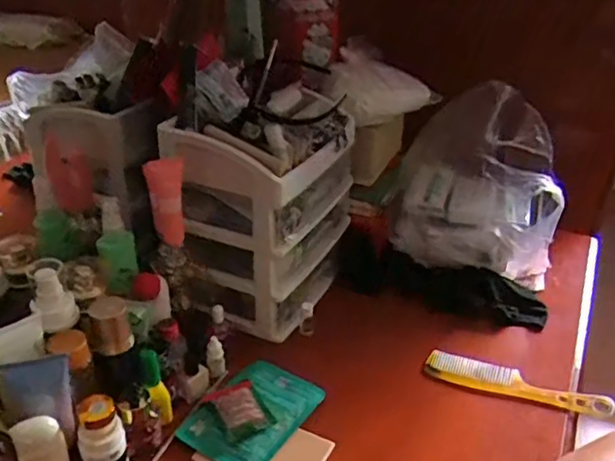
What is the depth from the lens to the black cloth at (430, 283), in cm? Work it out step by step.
Edges: (338, 255), (547, 319)
Physical size parallel to the image plane ≈ 30.9 cm
Size in the image = √((547 − 338)² + (319 − 255)²) = 219 px
Focal length ≈ 620 px
Depth = focal length × physical size / size in the image = 620 × 30.9 / 219 = 87.5 cm
